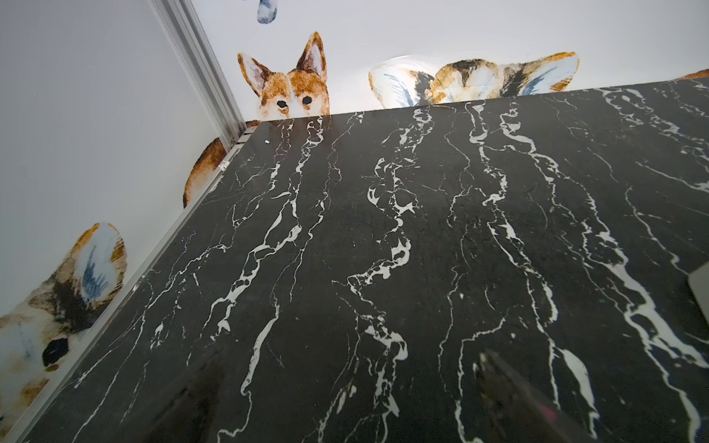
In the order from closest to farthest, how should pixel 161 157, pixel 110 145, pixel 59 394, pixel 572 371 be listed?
1. pixel 572 371
2. pixel 59 394
3. pixel 110 145
4. pixel 161 157

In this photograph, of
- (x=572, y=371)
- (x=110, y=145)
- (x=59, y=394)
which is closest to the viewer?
(x=572, y=371)

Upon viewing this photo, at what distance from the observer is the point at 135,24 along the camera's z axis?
1.006 ft

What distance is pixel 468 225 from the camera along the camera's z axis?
22.6 cm

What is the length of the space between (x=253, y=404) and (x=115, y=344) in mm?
135

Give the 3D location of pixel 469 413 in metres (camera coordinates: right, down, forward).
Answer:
(0.062, 0.097, 0.141)

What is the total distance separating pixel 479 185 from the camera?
256 mm

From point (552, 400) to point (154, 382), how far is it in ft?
0.81

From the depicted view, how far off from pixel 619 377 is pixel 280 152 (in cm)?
37.3

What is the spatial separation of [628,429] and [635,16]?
17.34 inches

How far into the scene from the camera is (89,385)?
0.603ft

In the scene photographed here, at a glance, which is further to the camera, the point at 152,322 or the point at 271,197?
the point at 271,197

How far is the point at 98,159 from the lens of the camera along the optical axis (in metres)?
0.27

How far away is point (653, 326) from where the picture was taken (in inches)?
6.12

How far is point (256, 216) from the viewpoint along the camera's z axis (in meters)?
0.28

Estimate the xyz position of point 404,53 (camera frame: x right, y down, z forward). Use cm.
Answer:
(7.3, -23.5, 38.2)

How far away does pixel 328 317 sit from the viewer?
190 millimetres

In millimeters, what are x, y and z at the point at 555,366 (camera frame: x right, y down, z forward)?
(115, 77, 149)

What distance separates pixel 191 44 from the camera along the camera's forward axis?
0.37m

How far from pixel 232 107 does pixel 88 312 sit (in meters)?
0.34

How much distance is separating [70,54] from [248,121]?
246 mm

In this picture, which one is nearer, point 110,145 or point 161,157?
point 110,145
